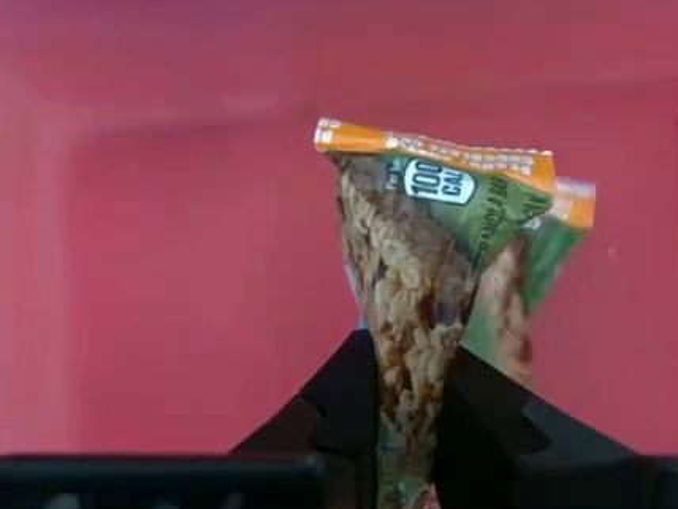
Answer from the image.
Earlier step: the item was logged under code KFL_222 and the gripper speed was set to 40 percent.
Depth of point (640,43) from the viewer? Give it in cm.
~16.8 centimeters
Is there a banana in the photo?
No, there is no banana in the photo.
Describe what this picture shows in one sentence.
A black gripper holds a wrapped granola bar over a reddish-pink surface, with another similar wrapper just behind it.
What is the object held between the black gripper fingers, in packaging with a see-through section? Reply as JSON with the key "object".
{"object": "granola bar"}
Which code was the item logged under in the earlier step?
KFL_222
